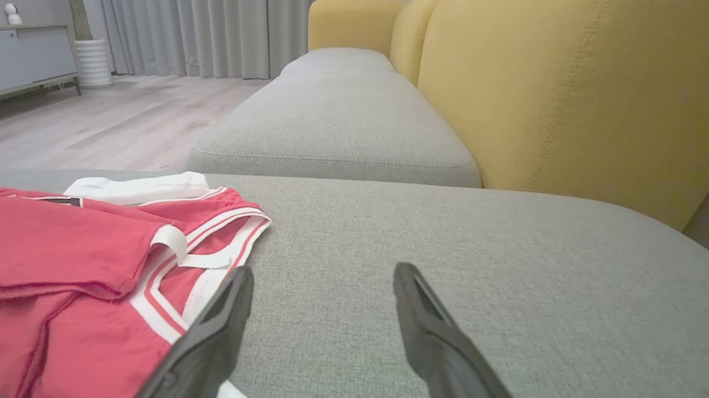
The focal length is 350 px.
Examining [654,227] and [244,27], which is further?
[244,27]

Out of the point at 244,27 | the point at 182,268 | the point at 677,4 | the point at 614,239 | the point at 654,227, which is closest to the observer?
the point at 182,268

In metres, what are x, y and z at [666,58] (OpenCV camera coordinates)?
(0.396, -0.178, 0.494)

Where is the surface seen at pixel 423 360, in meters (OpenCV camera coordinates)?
(0.017, 0.038, 0.081)

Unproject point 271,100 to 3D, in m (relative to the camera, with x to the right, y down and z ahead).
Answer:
(-0.211, -0.246, 0.906)

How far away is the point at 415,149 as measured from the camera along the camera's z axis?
680mm

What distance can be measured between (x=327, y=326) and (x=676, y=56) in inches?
22.54

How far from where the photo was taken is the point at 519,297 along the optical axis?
0.251 m

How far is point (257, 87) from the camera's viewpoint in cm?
322.1

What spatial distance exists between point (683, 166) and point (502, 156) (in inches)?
9.77

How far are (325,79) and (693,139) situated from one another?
3.005 feet

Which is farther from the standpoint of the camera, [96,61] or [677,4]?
[96,61]

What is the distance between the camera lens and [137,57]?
354.5cm

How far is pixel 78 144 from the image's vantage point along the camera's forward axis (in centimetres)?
163.1

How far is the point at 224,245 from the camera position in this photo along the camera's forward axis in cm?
25.9

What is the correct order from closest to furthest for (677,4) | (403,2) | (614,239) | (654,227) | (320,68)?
(614,239), (654,227), (677,4), (320,68), (403,2)

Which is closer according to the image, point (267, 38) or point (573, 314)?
point (573, 314)

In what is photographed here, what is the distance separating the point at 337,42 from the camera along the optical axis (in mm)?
2772

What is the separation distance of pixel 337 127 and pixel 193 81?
325.8cm

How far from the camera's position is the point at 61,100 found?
2447 millimetres

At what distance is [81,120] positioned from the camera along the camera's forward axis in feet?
6.562

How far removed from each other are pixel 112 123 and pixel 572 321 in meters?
2.371

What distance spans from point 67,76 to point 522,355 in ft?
10.891
